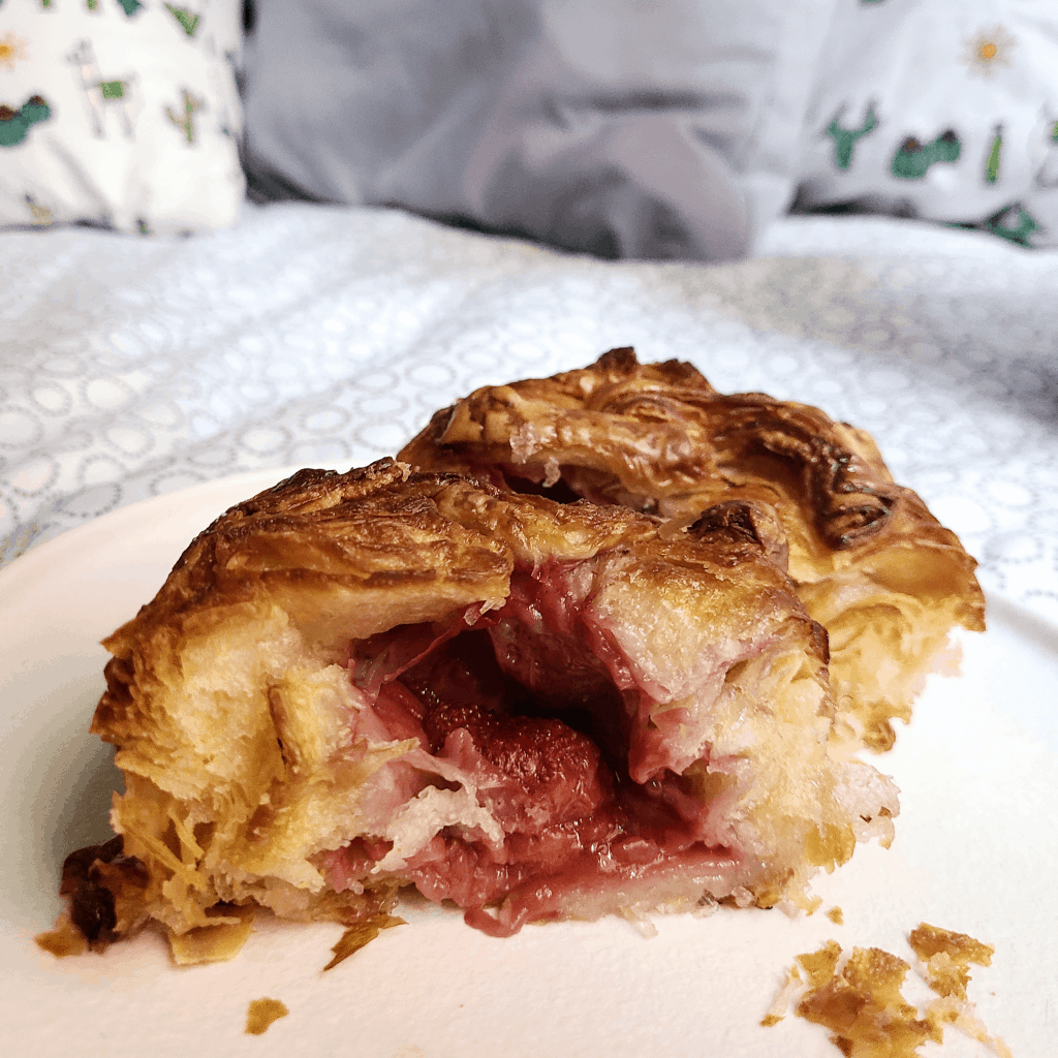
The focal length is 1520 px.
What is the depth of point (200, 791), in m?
0.176
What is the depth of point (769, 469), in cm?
21.6
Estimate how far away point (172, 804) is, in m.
0.176
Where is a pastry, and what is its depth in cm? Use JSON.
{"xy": [470, 713], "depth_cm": 19.3}
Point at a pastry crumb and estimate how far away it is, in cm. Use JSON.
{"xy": [361, 936], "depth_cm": 17.8}
